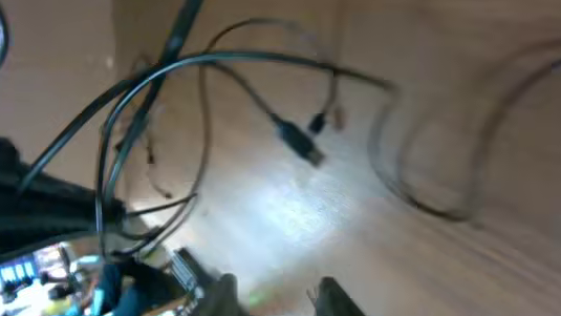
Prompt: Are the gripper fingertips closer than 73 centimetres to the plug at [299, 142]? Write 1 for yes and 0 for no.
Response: 1

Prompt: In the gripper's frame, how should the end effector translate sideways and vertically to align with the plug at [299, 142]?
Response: 2.0 centimetres right, 6.4 centimetres down

